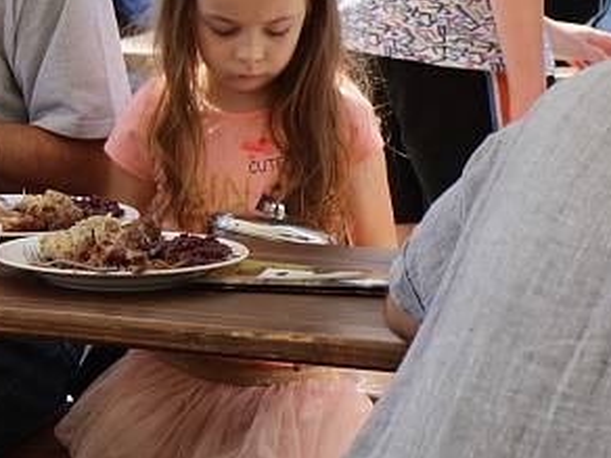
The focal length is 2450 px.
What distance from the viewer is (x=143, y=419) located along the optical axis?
353cm

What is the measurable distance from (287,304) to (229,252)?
0.51 feet

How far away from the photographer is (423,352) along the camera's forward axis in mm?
2564

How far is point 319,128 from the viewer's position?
12.3ft

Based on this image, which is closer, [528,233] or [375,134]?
[528,233]

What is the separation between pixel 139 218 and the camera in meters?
3.48

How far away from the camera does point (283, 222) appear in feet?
12.2

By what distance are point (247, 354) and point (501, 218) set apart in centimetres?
59

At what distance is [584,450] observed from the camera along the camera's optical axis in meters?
2.34

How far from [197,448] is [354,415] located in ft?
0.76

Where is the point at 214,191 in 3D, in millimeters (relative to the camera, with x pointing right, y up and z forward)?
(-141, 58, 3802)

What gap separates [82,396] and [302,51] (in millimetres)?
641

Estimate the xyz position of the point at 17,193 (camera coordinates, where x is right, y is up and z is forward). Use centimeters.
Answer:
(-46, 6, 389)

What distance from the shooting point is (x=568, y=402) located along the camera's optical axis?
2361 mm

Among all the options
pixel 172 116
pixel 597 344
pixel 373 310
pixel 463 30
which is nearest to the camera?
pixel 597 344

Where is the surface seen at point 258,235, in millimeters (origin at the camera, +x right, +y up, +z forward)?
(-69, -9, 3587)

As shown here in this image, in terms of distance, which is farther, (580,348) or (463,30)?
(463,30)

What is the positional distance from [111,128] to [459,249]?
1421 millimetres

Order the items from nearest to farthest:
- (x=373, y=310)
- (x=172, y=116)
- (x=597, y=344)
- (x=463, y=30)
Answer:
1. (x=597, y=344)
2. (x=373, y=310)
3. (x=172, y=116)
4. (x=463, y=30)

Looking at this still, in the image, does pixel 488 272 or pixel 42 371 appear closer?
pixel 488 272

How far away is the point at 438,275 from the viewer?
109 inches

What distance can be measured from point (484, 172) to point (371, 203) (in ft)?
3.78

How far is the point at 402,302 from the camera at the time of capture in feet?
9.46
